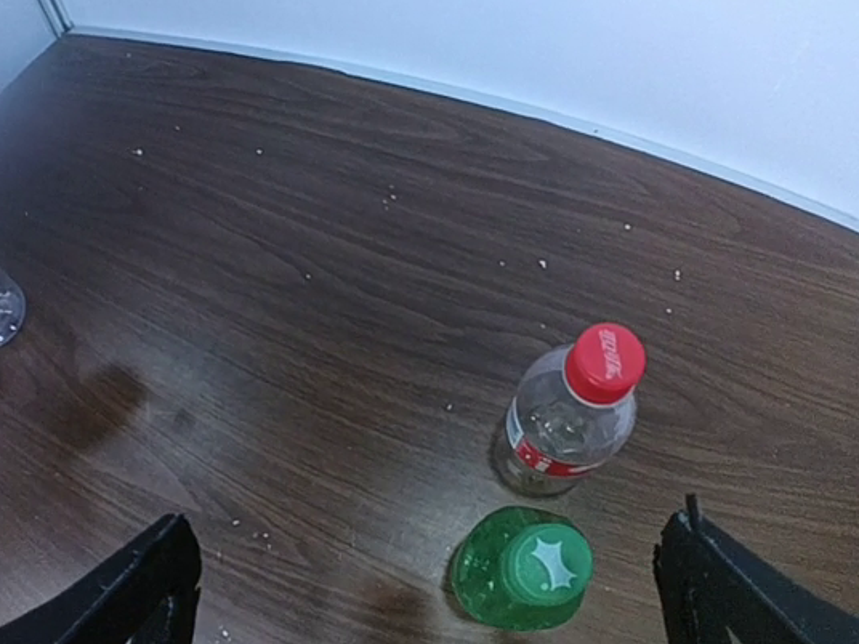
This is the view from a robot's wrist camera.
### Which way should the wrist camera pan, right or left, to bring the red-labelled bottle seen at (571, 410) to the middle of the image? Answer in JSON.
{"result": "right"}

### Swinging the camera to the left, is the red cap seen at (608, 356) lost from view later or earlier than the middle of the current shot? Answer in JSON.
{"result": "earlier"}

